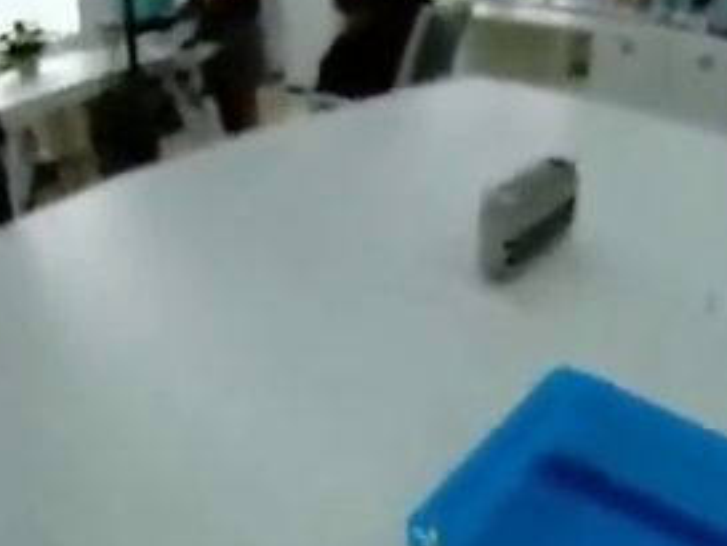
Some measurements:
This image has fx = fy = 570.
distant one of the spot at pixel (126, 414), the grey block @ (528, 209) = grey block @ (528, 209)
the spot at pixel (312, 395) distance to camera (centimeters) = 33.2
the spot at pixel (371, 323) vs the spot at pixel (563, 419) farther = spot at pixel (371, 323)
farther from lens, the spot at pixel (392, 129) or the spot at pixel (38, 379) = spot at pixel (392, 129)
line length the spot at pixel (312, 395) to the grey block @ (528, 209) (centimeters) = 21.3
sensor-to-spot at pixel (720, 185) distance (centimeters) = 59.0
